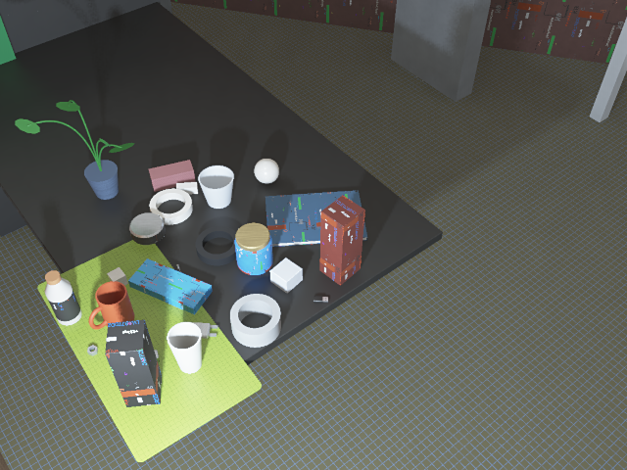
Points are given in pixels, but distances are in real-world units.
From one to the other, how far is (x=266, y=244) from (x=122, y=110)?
77.5cm

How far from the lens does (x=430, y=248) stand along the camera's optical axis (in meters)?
2.643

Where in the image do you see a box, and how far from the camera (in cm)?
(170, 286), 159.2 cm

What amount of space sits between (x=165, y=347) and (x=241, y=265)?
10.27 inches

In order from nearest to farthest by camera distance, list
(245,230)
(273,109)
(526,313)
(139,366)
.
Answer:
(139,366) < (245,230) < (273,109) < (526,313)

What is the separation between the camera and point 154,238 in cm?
169.5

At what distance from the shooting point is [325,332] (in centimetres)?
238.4

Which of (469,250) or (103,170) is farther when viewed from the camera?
(469,250)

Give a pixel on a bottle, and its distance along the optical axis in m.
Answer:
(62,299), 1.481 m

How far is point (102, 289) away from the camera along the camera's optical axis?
4.958 feet

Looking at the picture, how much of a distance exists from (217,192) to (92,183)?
12.80 inches

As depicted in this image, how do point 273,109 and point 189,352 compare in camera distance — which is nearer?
point 189,352

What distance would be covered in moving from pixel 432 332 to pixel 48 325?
4.363ft

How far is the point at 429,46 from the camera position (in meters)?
3.213

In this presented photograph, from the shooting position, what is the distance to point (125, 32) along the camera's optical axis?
2.353 meters

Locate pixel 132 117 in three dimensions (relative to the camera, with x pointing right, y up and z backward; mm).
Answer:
(-534, 346, -2045)

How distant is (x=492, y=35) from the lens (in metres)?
3.518

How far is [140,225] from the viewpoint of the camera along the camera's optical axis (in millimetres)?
1705

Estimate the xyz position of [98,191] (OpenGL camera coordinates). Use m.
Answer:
(-0.556, 0.113, -1.787)
